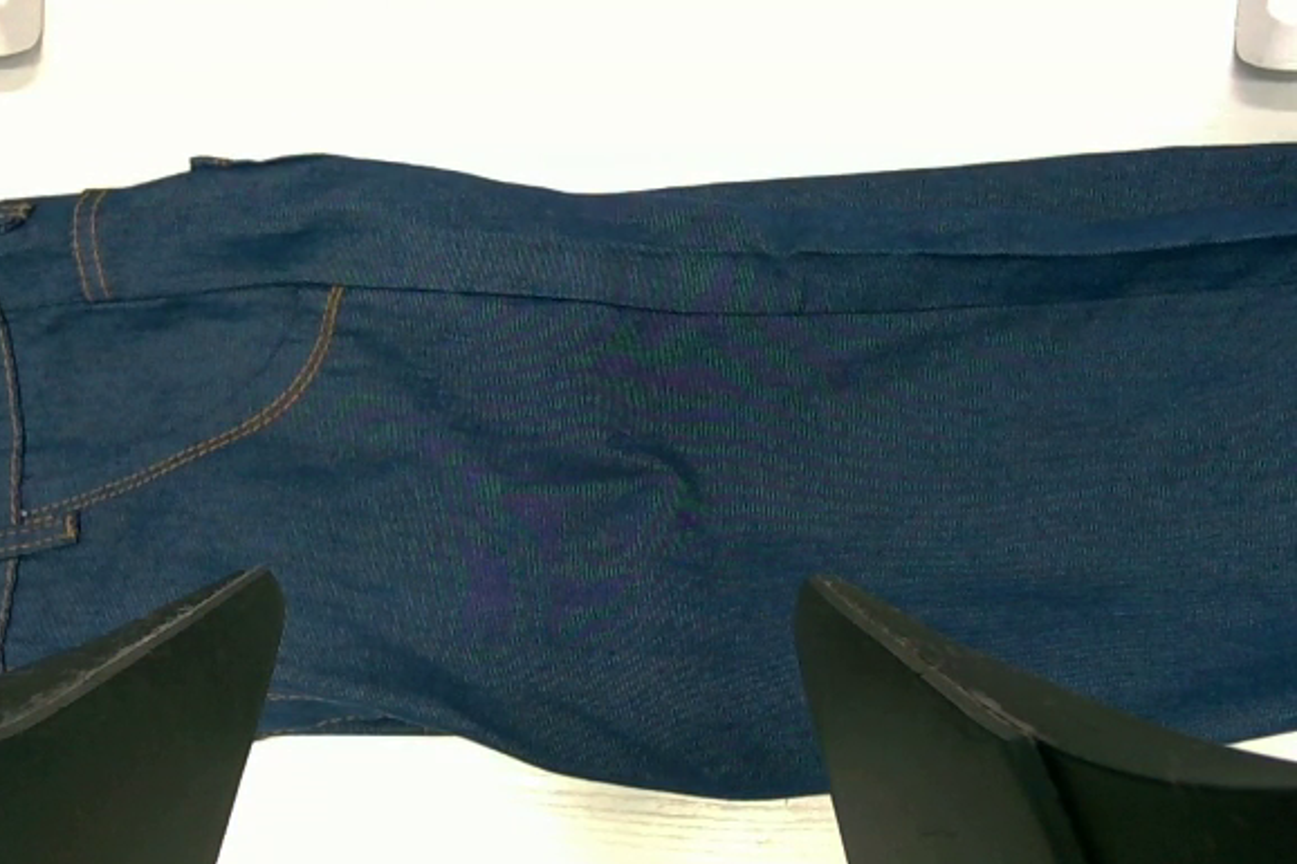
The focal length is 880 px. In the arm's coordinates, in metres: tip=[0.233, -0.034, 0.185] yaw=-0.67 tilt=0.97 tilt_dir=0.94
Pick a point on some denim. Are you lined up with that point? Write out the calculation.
Denim: pixel (716, 454)
Spot straight below the gripper: (587, 579)
Gap right in the image ≈ 0.047 m
Gap up in the image ≈ 0.045 m
Image right, in the arm's axes = (cos(yaw), sin(yaw)) = (cos(-0.67), sin(-0.67)) = (0.784, -0.621)
Image up, in the arm's axes = (-sin(yaw), cos(yaw)) = (0.621, 0.784)
Move = gap right * image right + gap up * image up = 0.047 * (0.784, -0.621) + 0.045 * (0.621, 0.784) = (0.065, 0.006) m
Target = tip + move = (0.233, -0.034) + (0.065, 0.006) = (0.298, -0.028) m
Length of the move = sqrt(0.065^2 + 0.006^2) = 0.065 m
Lined up (within 0.02 m)? 0.065 >= 0.02, so no
